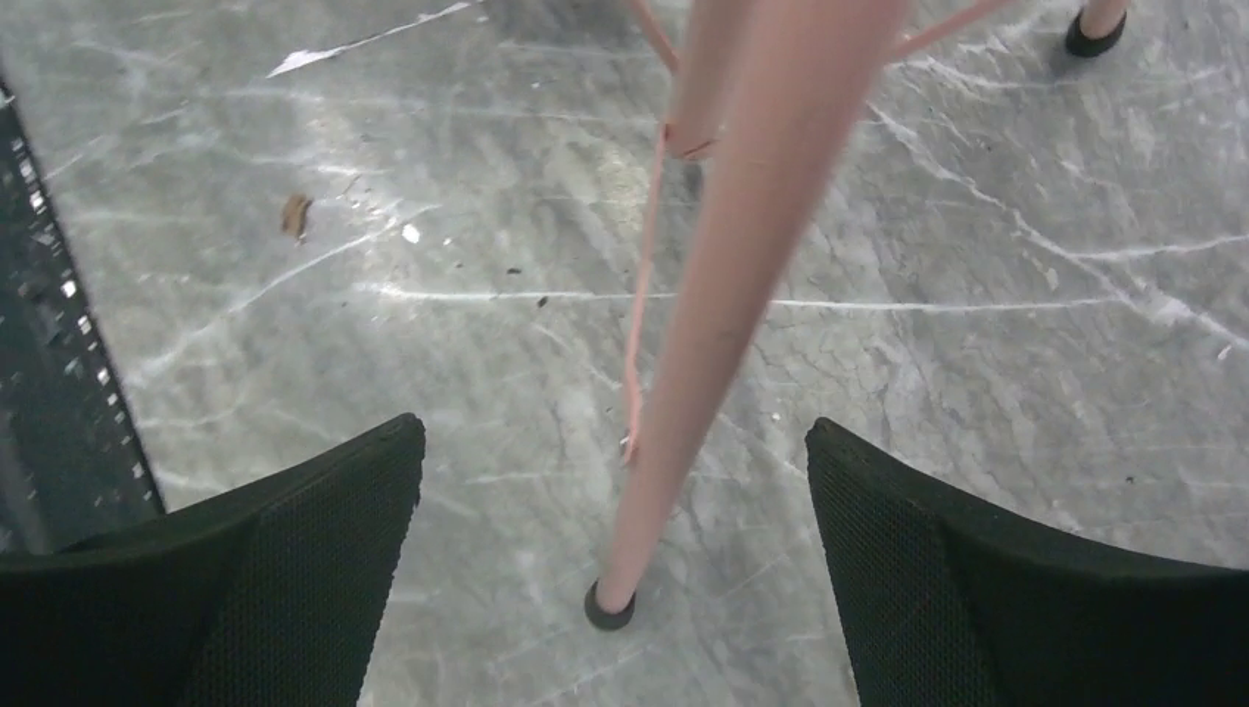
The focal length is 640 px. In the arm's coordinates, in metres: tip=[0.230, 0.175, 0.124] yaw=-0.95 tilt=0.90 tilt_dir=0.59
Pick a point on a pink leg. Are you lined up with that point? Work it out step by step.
Pink leg: at (818, 40)
Spot straight below the gripper: (614, 402)
Offset right in the picture ≈ 0.019 m
Offset up in the picture ≈ 0.042 m
Picture right, in the arm's axes = (cos(yaw), sin(yaw)) = (cos(-0.95), sin(-0.95)) = (0.582, -0.813)
Picture up, in the arm's axes = (-sin(yaw), cos(yaw)) = (0.813, 0.582)
Move = offset right × picture right + offset up × picture up = 0.019 × (0.582, -0.813) + 0.042 × (0.813, 0.582) = (0.045, 0.009) m
Goal = tip + move = (0.230, 0.175) + (0.045, 0.009) = (0.275, 0.184) m
Distance to move = √(0.045² + 0.009²) = 0.046 m
Lined up (within 0.02 m)? 0.046 ≥ 0.02, so no
